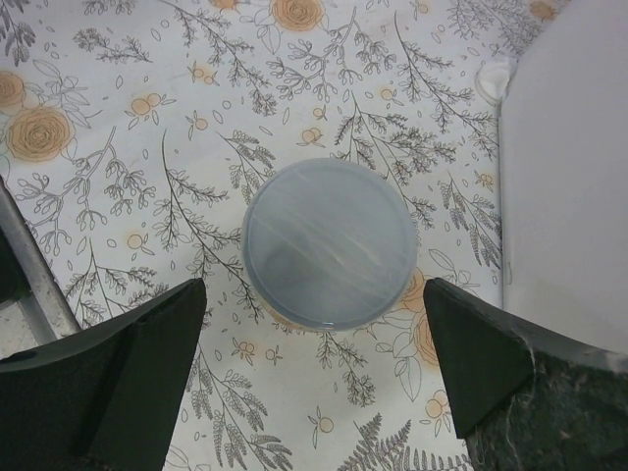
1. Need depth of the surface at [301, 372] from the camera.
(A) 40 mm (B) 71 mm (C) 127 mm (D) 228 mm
D
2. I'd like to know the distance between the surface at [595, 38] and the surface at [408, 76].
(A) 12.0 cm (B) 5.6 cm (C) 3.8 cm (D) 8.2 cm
A
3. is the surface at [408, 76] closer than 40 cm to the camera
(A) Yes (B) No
A
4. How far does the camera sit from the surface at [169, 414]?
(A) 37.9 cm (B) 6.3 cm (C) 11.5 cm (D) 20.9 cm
C
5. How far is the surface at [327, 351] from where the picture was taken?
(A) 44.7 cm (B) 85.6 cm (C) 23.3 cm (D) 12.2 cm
C
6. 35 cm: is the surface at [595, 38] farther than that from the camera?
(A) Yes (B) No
B
